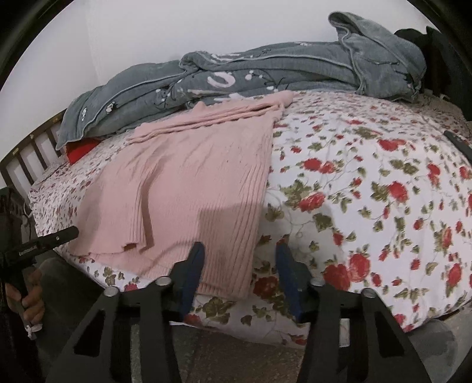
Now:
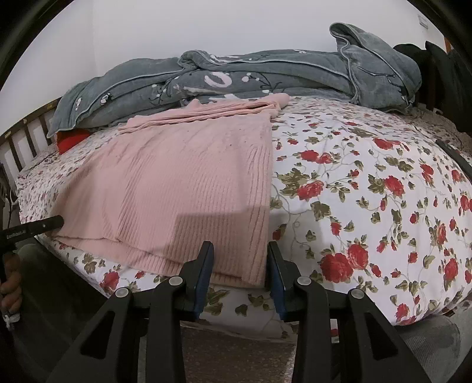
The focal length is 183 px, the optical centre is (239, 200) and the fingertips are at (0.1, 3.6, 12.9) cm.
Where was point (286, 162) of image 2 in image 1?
[289, 173]
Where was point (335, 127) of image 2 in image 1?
[339, 130]
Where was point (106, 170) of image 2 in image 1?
[116, 183]
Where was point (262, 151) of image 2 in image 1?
[264, 161]
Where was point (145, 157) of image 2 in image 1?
[152, 167]
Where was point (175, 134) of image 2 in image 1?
[181, 142]
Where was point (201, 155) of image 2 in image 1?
[206, 165]
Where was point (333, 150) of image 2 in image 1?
[336, 157]
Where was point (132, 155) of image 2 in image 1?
[140, 166]
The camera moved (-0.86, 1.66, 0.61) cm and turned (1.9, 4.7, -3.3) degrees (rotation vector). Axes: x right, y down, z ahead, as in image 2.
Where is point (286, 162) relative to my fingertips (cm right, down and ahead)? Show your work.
Same point in image 1: (289, 173)
Lens distortion: small
With the camera's turn undone = (289, 173) rotated by (-1.9, -4.7, 3.3) degrees = (274, 182)
Shift in y = 182 - 162 = 20 px
Pixels from centre = 182 - 200 = -18 px
Depth = (focal length * move down - pixels from centre * move ahead) / shift = (183 * 1.66 - (-18) * 0.61) / 20 = (303.78 - (-10.98)) / 20 = 314.76 / 20 = 15.7 cm
Right of the camera ~ 4.2 cm
Down from the camera ~ -3.5 cm
From the fingertips = (right, down, depth) - fingertips = (4.2, -3.5, 15.7) - (0.1, 3.6, 12.9) = (4.1, -7.1, 2.8) cm
Between the fingers? no
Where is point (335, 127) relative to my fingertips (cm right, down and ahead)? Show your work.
Same point in image 1: (339, 130)
Lens distortion: too large to triangulate
Depth ~ 17.9 cm
Right of the camera ~ 11.2 cm
Down from the camera ~ -8.5 cm
From the fingertips = (right, down, depth) - fingertips = (11.2, -8.5, 17.9) - (0.1, 3.6, 12.9) = (11.1, -12.1, 5.0) cm
Between the fingers? no
